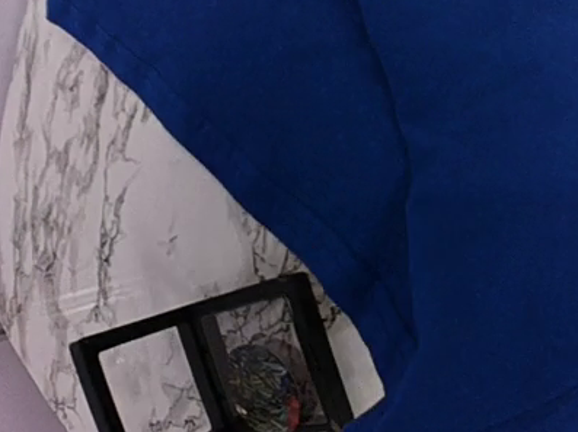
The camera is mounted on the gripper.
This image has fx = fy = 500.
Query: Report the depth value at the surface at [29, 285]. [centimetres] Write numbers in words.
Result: thirty-eight centimetres
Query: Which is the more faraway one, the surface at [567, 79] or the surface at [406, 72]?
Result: the surface at [406, 72]
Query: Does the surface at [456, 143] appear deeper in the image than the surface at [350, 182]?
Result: no
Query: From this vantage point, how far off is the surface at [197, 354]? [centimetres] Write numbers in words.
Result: twenty-three centimetres
